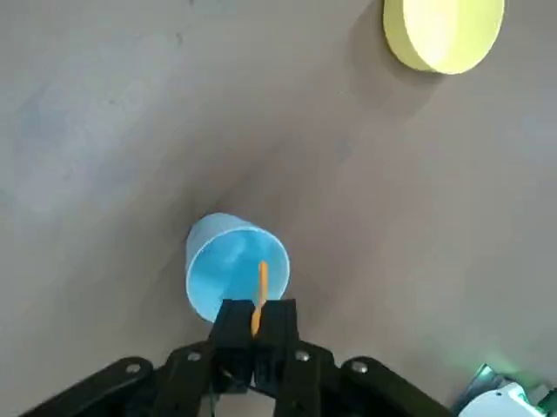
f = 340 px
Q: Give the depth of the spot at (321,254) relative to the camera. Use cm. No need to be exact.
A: Measured from the camera, the spot at (321,254) is 36 cm away.
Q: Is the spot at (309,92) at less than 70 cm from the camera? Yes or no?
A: yes
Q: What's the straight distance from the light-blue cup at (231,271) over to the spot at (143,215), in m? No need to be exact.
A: Going straight from the light-blue cup at (231,271) to the spot at (143,215) covers 0.09 m.
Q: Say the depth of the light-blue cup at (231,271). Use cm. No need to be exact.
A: The camera sees the light-blue cup at (231,271) at a depth of 31 cm.
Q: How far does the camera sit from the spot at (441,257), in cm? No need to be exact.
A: Along the camera's viewing axis, the spot at (441,257) is 43 cm out.
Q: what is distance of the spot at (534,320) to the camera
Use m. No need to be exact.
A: Seen from the camera, the spot at (534,320) lies at a depth of 0.53 m.
